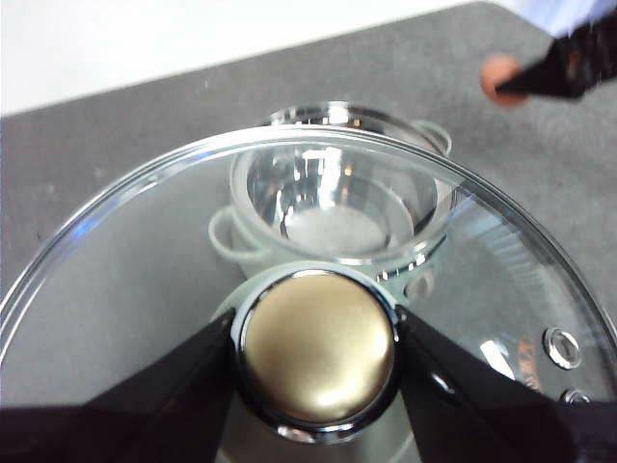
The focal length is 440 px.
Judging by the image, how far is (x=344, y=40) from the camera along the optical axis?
90.0 cm

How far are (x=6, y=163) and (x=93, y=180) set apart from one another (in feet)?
0.442

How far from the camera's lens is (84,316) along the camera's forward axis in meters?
0.478

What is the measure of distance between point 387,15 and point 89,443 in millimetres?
1038

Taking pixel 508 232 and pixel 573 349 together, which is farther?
pixel 508 232

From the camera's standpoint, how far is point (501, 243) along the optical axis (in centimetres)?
21.4

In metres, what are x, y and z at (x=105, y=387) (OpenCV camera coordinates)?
(-0.205, 0.152, 0.430)

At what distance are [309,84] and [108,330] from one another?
0.537m

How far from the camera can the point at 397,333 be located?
0.374 feet

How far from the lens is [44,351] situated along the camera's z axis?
44.8 cm

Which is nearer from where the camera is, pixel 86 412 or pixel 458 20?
pixel 86 412

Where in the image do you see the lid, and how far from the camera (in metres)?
(146,261), 0.511 metres

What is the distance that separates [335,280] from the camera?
0.376ft

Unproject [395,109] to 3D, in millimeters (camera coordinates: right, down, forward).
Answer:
(139, -212, 759)

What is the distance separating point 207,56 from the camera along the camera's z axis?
0.801 metres

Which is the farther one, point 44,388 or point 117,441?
point 44,388

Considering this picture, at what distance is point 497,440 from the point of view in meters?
0.074

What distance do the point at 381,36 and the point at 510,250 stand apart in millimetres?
821
